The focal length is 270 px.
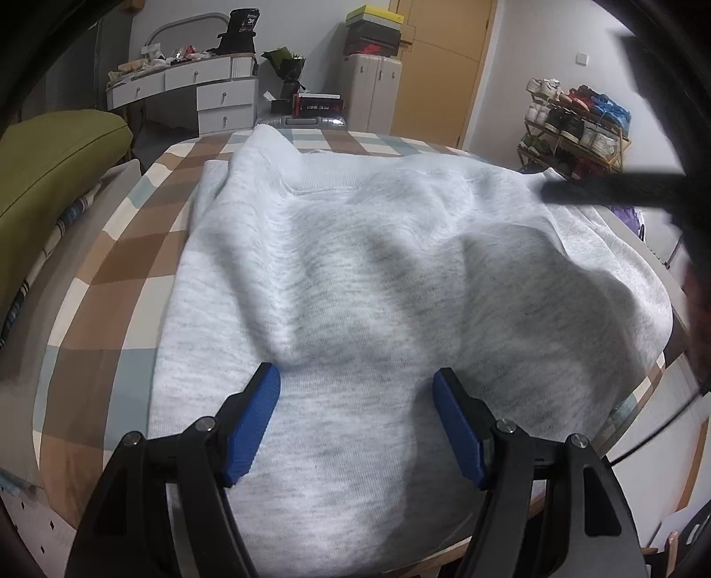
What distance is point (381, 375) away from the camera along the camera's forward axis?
11.1 centimetres

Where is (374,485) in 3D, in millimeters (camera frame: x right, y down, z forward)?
(6, 68, 86)

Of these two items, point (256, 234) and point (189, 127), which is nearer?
point (256, 234)

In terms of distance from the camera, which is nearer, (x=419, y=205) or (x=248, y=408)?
(x=248, y=408)

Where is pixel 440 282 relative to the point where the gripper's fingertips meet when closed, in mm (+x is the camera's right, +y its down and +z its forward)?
(41, -45, 0)

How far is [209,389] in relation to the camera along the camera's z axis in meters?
0.094

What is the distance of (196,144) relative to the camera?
1.194 feet

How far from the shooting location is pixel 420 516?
0.258 ft

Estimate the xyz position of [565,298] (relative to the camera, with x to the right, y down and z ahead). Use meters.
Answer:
(0.102, -0.003, 0.106)

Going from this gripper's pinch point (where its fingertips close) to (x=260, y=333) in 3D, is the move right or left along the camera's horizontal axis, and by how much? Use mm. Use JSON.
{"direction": "left", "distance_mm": 41}

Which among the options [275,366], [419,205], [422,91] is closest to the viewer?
[275,366]

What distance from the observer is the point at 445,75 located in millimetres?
1503

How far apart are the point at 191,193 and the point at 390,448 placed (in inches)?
11.13

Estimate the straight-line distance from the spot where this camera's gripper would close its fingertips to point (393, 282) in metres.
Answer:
0.048

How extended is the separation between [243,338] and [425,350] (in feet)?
0.263

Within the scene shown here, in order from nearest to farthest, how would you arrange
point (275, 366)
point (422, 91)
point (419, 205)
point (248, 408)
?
point (248, 408) → point (275, 366) → point (419, 205) → point (422, 91)

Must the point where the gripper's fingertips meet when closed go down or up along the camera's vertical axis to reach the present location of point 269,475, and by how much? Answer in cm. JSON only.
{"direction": "down", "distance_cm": 2.7}

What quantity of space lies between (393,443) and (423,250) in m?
0.096

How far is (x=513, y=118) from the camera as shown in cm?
142.3

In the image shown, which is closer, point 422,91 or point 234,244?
point 234,244

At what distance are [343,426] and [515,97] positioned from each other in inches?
90.53

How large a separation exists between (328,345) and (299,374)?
1.7 cm

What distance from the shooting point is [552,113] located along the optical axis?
2.875 feet

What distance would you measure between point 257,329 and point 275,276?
29mm

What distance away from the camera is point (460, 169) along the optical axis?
0.704 feet

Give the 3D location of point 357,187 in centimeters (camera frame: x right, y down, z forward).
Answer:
(-0.1, -8.5, 18.8)

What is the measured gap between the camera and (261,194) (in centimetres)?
14.9
